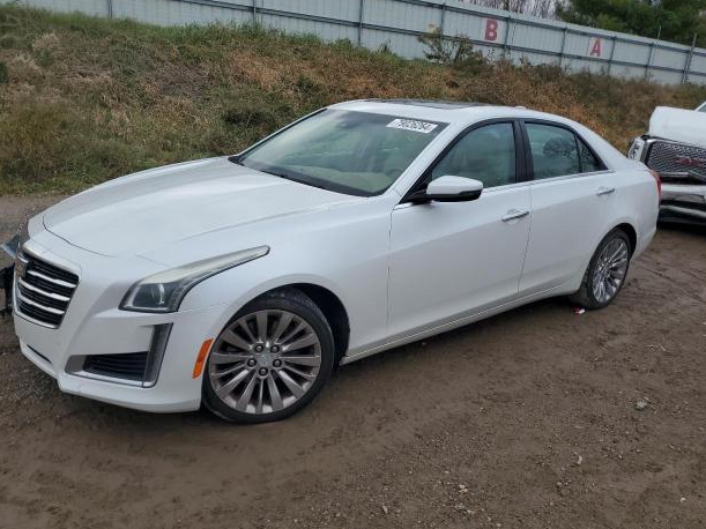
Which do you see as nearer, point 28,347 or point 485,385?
point 28,347

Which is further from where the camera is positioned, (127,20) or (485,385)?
(127,20)

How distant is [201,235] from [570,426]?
2.21m

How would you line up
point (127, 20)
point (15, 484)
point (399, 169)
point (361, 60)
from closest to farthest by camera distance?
point (15, 484), point (399, 169), point (127, 20), point (361, 60)

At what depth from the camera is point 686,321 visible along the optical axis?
5283 millimetres

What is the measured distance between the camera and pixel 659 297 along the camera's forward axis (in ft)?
19.2

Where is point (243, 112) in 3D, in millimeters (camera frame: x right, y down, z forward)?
(-1927, -2665, 11539)

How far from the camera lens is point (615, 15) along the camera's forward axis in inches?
1140

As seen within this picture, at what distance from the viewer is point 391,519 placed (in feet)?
9.05

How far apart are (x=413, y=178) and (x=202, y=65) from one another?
35.5ft

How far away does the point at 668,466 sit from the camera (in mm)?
3286

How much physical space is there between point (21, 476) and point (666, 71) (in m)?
29.3

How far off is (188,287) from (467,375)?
76.3 inches

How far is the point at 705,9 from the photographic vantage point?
30326 mm

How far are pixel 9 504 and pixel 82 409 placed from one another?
2.36ft

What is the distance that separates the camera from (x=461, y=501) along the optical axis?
2.90 m

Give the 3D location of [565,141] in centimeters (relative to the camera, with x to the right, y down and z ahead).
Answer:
(160, -92, 495)

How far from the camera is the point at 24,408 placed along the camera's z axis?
3.34m

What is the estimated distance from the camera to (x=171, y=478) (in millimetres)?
2912

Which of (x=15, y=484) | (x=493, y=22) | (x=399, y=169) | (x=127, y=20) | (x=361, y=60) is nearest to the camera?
(x=15, y=484)

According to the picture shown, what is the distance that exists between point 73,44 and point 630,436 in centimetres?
1212

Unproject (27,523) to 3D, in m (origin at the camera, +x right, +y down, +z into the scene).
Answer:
(-1.29, 1.03, 2.59)

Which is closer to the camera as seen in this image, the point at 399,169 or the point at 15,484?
the point at 15,484
